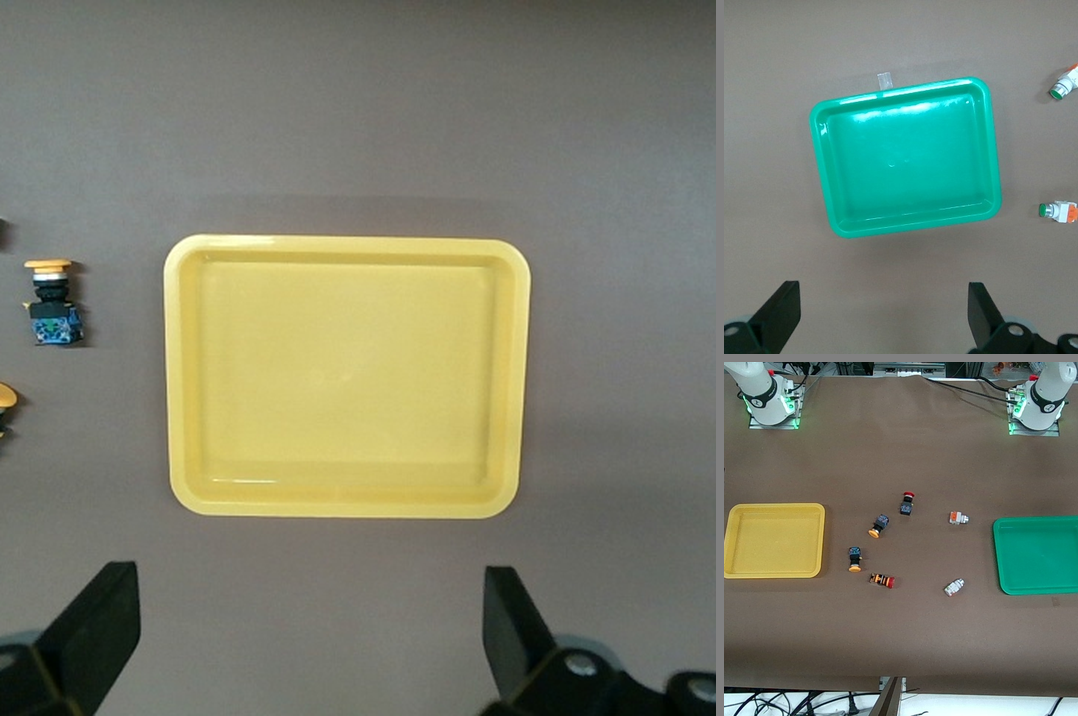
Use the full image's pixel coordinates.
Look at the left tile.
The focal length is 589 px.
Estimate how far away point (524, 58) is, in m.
0.528
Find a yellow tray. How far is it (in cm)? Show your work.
Location: (179, 381)
Edges: (167, 374), (525, 379)
Size in pixels = √((525 - 167)² + (379 - 374)²) = 358 px
Physical size ≈ 33.3 cm
Depth = focal length × physical size / size in pixels = 589 × 33.3 / 358 = 54.8 cm
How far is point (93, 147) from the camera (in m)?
0.538
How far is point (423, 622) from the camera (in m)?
0.609
